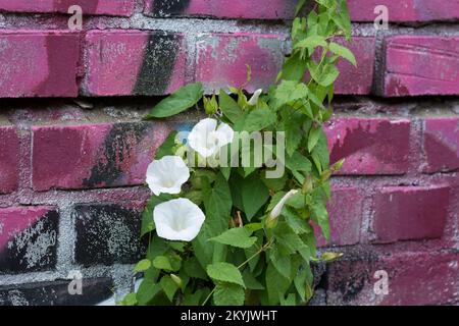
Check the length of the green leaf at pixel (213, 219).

0.4 feet.

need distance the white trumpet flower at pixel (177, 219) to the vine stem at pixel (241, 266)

0.3 feet.

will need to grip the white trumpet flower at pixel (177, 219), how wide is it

0.2 feet.

